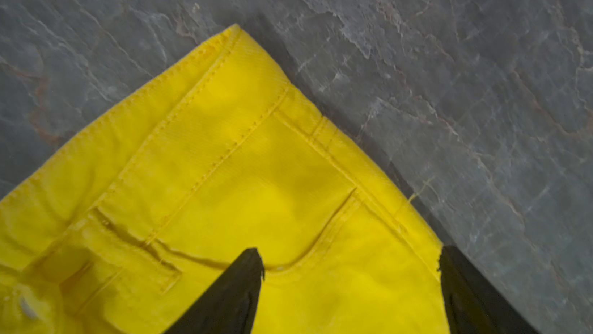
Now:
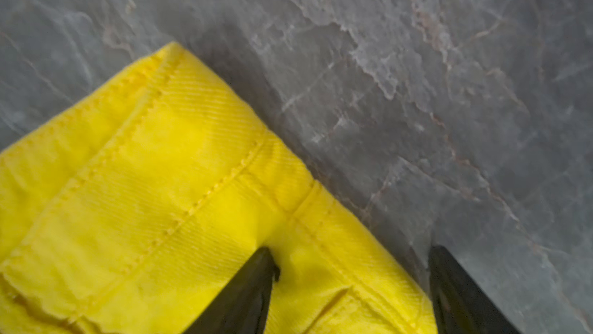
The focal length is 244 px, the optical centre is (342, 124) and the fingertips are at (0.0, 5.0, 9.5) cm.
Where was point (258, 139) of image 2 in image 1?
[285, 86]
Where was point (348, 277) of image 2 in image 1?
[352, 179]
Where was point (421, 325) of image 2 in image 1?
[402, 217]
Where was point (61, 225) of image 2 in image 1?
[150, 157]
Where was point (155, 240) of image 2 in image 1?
[215, 162]
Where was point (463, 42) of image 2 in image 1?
[408, 19]
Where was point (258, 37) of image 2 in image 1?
[280, 23]
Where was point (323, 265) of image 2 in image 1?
[334, 173]
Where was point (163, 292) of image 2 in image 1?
[218, 205]
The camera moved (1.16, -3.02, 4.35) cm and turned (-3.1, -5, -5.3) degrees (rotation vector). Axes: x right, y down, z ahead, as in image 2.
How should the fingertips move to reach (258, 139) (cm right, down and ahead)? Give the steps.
Match in image 1: (285, 86)
Lens distortion: small
Corrected for the turn = (285, 86) rotated by (3.1, 5, 5.3) degrees = (311, 69)
Disparity in y = 69 - 139 = -70 px
Pixels from centre = 69 - 124 = -55 px
Depth = (focal length * move down - pixels from centre * move ahead) / disparity = (244 * (-3.02) - (-55) * 4.35) / (-70) = (-736.88 - (-239.25)) / (-70) = -497.63 / (-70) = 7.1 cm
Right of the camera = (x - centre x) * depth / focal length = (258 - 342) * 7.1 / 244 = -2.4 cm
Down from the camera = (y - centre y) * depth / focal length = (139 - 124) * 7.1 / 244 = 0.4 cm
Offset = (right, down, depth) - fingertips = (-2.4, 0.4, 7.1) - (0.0, 5.0, 9.5) = (-2.4, -4.6, -2.4) cm
Between the fingers? no
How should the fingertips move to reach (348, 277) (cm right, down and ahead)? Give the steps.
Match in image 1: (352, 179)
Lens distortion: small
Corrected for the turn = (352, 179) rotated by (3.1, 5, 5.3) degrees = (369, 167)
Disparity in y = 167 - 277 = -110 px
Pixels from centre = 167 - 124 = 43 px
Depth = (focal length * move down - pixels from centre * move ahead) / disparity = (244 * (-3.02) - 43 * 4.35) / (-110) = (-736.88 - 187.05) / (-110) = -923.93 / (-110) = 8.4 cm
Right of the camera: about 0.2 cm
Down from the camera: about 4.9 cm
Offset = (right, down, depth) - fingertips = (0.2, 4.9, 8.4) - (0.0, 5.0, 9.5) = (0.2, -0.1, -1.1) cm
Between the fingers? yes
